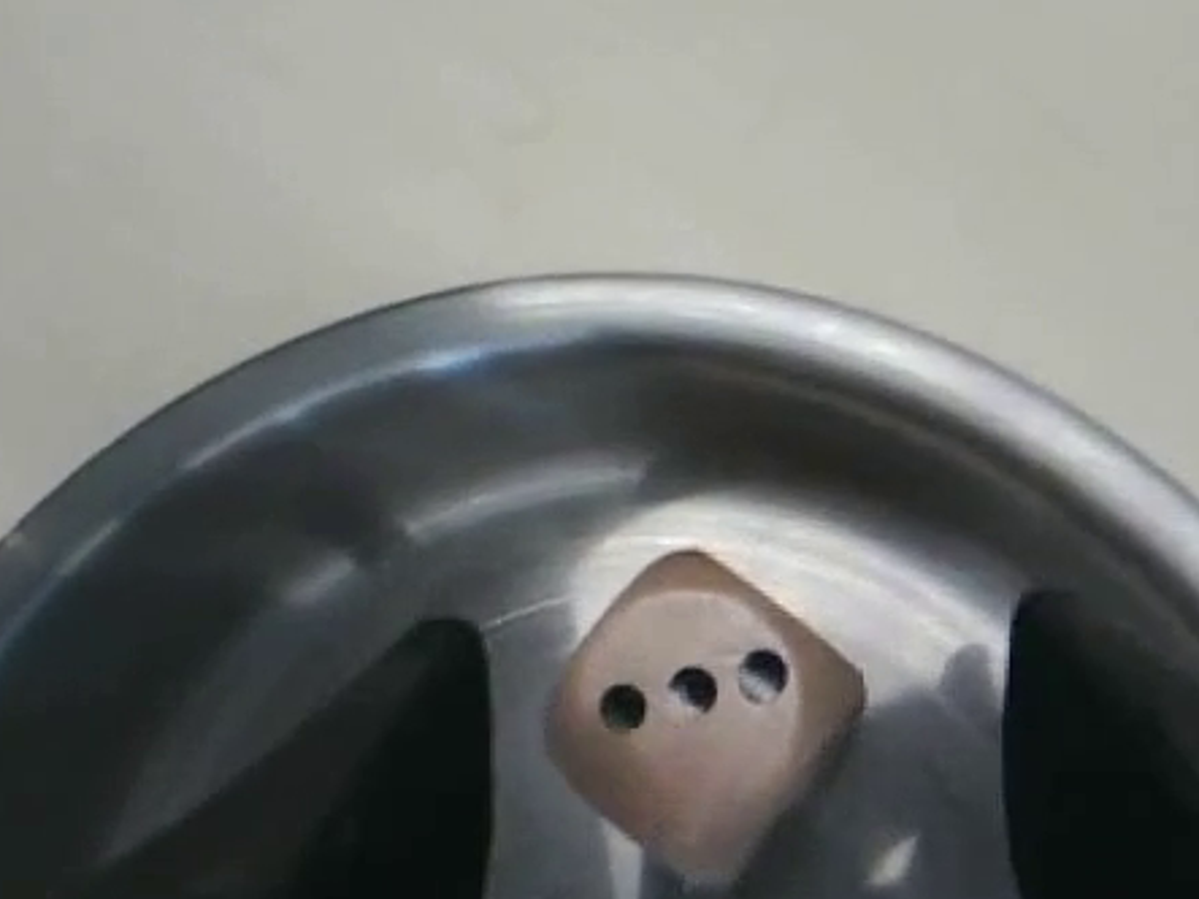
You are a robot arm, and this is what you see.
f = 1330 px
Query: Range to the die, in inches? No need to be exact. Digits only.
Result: 6
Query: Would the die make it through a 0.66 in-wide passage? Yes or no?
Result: no
